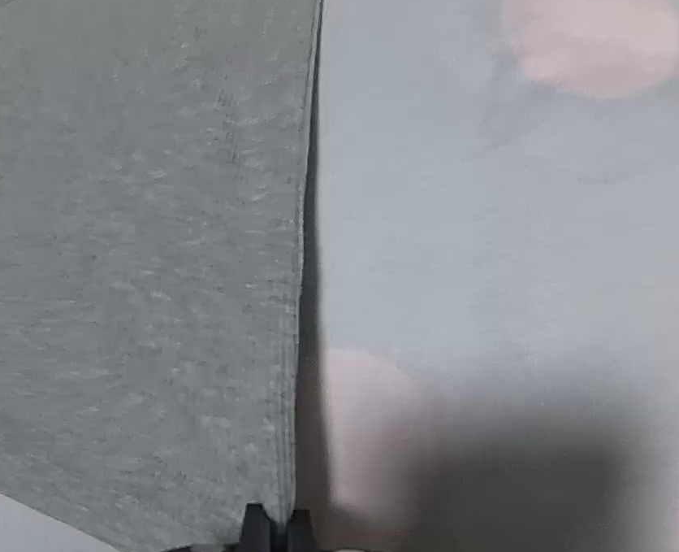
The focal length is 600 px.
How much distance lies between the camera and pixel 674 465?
17.3 centimetres

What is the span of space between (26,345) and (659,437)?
0.24 metres

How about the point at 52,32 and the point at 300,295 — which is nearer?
the point at 300,295

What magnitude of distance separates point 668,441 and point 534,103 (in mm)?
128

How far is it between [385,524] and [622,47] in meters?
0.20

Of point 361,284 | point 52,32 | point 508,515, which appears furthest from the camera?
point 52,32

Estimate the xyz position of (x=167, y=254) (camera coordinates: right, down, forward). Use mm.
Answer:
(-61, -9, 215)

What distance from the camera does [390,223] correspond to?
0.716 feet

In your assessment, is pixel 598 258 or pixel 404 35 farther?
pixel 404 35

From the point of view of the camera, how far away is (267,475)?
188 mm

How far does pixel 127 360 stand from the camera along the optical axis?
8.19 inches

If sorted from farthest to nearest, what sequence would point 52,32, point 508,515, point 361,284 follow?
1. point 52,32
2. point 361,284
3. point 508,515

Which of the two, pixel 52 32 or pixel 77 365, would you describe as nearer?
pixel 77 365

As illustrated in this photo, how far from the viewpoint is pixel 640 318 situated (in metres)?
0.19

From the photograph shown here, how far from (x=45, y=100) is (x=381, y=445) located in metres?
0.22

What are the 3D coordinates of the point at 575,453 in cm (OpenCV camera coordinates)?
(7.8, 5.5, 18.3)

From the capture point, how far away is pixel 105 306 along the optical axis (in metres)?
0.22

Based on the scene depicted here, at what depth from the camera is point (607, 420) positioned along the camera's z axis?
18.3 cm

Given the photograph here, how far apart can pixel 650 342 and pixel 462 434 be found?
0.07 metres

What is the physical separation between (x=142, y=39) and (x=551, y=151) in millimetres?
181

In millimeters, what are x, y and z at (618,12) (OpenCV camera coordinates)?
(115, -112, 216)

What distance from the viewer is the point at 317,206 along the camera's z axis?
0.742 ft

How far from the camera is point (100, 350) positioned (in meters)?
0.21
